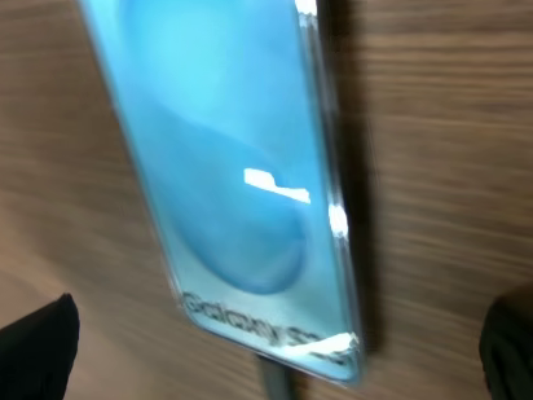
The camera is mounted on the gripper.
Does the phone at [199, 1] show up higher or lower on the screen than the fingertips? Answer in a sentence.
In the camera image, the phone at [199, 1] appears higher than the fingertips.

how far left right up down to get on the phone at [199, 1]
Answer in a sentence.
That's 0.018 m left and 0.066 m up.

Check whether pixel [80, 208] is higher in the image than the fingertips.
Yes.

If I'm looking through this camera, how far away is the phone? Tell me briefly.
0.091 m, roughly.

